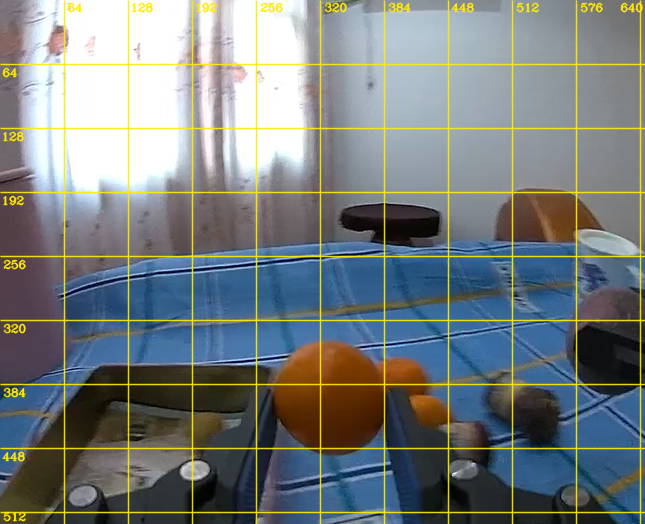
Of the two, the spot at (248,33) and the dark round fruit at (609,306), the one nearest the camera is the dark round fruit at (609,306).
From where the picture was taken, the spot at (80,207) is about 0.955 meters away.
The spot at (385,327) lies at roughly 0.403 meters from the camera.
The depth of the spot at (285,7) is 1.900 meters.
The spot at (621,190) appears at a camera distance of 2.015 meters.
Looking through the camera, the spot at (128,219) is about 1.152 meters away.
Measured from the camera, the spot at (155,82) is 1.169 meters away.
